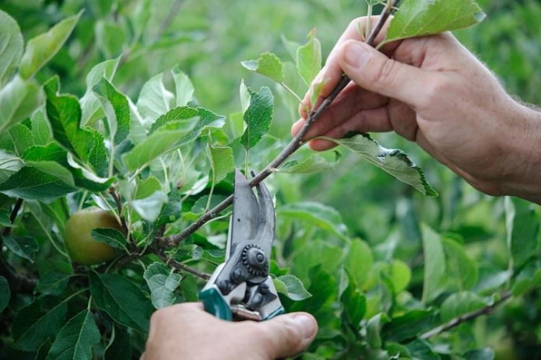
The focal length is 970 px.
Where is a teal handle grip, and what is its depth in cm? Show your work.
Location: (216, 304)
Edge pixels: (202, 291), (231, 320)
Apparent span = sqrt((231 - 202)**2 + (320 - 291)**2) = 41 px
Physical span ~ 2.9 cm
Depth = focal length * physical span / apparent span = 970 * 2.9 / 41 = 68.6 cm
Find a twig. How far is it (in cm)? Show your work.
Location: (466, 317)
Edge pixels: (421, 338), (511, 295)
Apparent span = sqrt((511 - 421)**2 + (338 - 295)**2) = 100 px
Physical span ~ 9.4 cm
Depth = focal length * physical span / apparent span = 970 * 9.4 / 100 = 91.2 cm
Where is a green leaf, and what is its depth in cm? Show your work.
Location: (388, 160)
Edge pixels: (321, 137), (436, 193)
Apparent span = sqrt((436 - 321)**2 + (193 - 137)**2) = 128 px
Physical span ~ 9.4 cm
Depth = focal length * physical span / apparent span = 970 * 9.4 / 128 = 71.2 cm
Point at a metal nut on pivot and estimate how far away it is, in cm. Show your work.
Location: (255, 260)
Edge pixels: (246, 246), (264, 275)
Apparent span = sqrt((264 - 246)**2 + (275 - 246)**2) = 34 px
Physical span ~ 2.4 cm
Depth = focal length * physical span / apparent span = 970 * 2.4 / 34 = 68.5 cm
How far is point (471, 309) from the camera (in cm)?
88.9
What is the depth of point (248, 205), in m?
0.710
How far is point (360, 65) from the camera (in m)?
0.704
